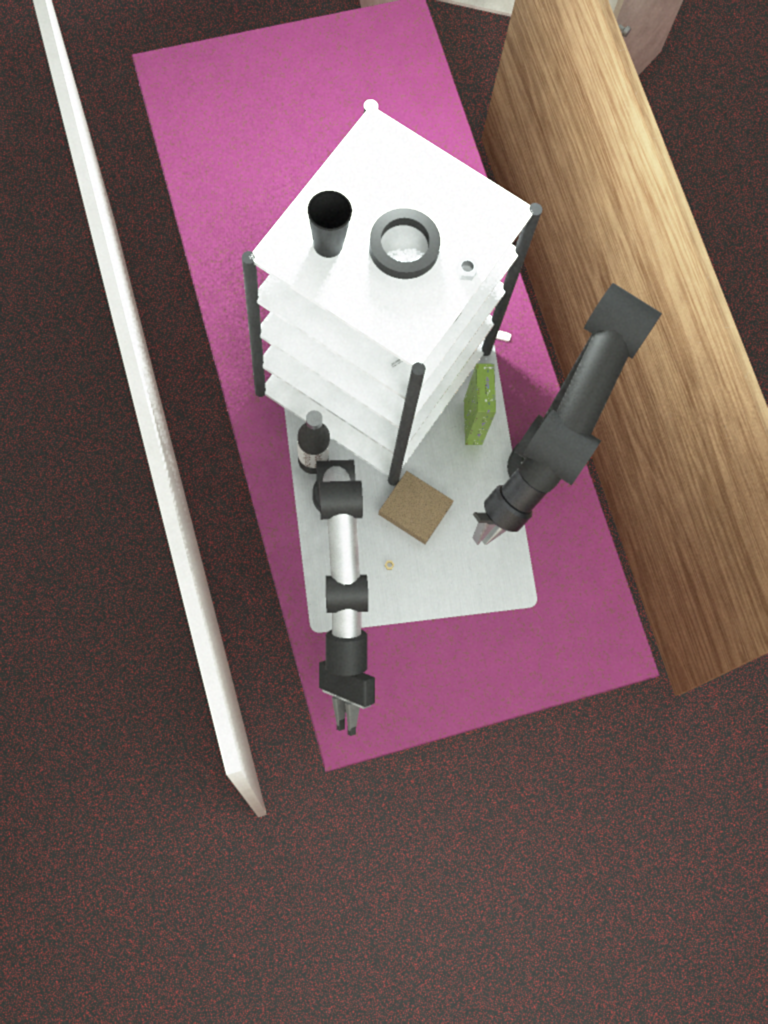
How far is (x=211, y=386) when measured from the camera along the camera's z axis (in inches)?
125.48

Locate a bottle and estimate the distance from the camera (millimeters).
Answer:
[313,442], 2286 millimeters

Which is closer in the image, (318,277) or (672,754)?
(318,277)

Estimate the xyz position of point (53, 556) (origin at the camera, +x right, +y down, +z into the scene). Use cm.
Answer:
(-80.2, 10.8, 303.9)

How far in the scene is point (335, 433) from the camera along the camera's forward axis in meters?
2.453

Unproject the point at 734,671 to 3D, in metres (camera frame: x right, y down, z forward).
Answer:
(0.858, 0.391, 3.064)

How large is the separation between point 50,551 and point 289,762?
2.541ft

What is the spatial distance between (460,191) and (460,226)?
0.062m

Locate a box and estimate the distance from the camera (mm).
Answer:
(415,507), 2402 mm

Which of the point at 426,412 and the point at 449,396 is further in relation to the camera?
the point at 449,396

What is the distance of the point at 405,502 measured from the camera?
2404mm

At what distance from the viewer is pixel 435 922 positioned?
285.7cm

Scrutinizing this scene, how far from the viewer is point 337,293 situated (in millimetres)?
1932

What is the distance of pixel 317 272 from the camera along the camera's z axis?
6.366ft

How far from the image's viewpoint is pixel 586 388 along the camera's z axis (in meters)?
1.944

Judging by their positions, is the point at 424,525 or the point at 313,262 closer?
the point at 313,262

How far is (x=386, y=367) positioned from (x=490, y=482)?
48.7 centimetres

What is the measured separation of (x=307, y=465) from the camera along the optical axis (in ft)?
7.852

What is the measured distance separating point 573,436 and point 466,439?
535 millimetres
